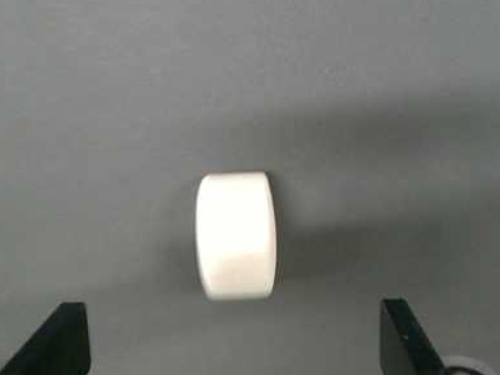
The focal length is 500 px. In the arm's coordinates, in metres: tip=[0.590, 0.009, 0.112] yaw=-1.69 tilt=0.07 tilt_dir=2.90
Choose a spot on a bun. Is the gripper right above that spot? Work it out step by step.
Bun: at (237, 234)
Spot straight below the gripper: (246, 257)
Gap right in the image ≈ -0.003 m
Gap up in the image ≈ 0.010 m
Image right, in the arm's axes = (cos(yaw), sin(yaw)) = (cos(-1.69), sin(-1.69)) = (-0.119, -0.993)
Image up, in the arm's axes = (-sin(yaw), cos(yaw)) = (0.993, -0.119)
Move = gap right * image right + gap up * image up = -0.003 * (-0.119, -0.993) + 0.010 * (0.993, -0.119) = (0.010, 0.002) m
Target = tip + move = (0.590, 0.009) + (0.010, 0.002) = (0.600, 0.011) m
Length of the move = sqrt(0.010^2 + 0.002^2) = 0.010 m
Lined up (within 0.02 m)? 0.010 < 0.02, so yes
